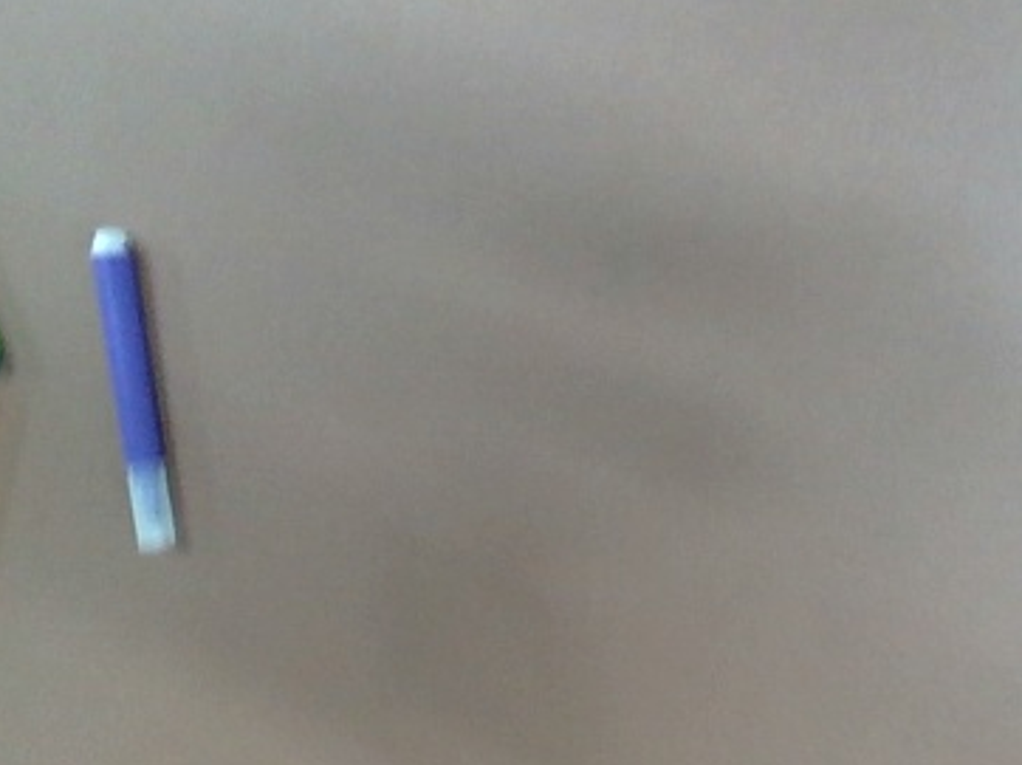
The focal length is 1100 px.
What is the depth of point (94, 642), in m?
0.51
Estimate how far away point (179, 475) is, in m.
0.47
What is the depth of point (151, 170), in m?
0.45
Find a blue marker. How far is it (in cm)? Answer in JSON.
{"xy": [114, 266], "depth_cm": 44.7}
